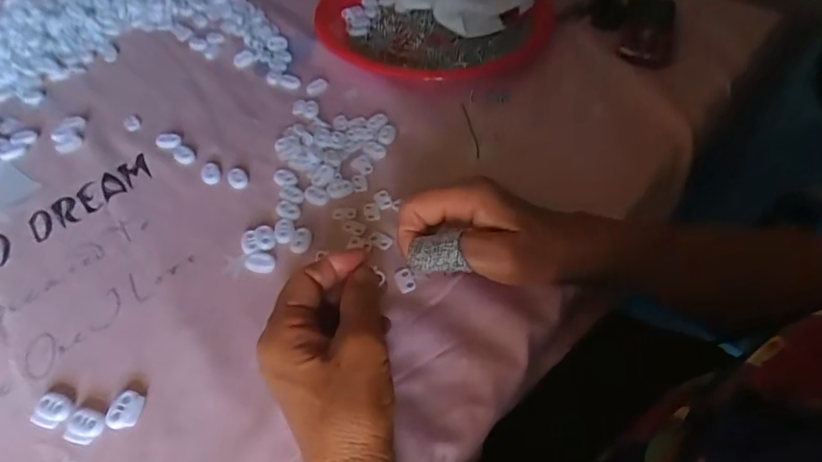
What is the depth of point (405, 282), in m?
0.356
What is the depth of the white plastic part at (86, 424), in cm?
29.5
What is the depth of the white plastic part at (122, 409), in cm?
30.0
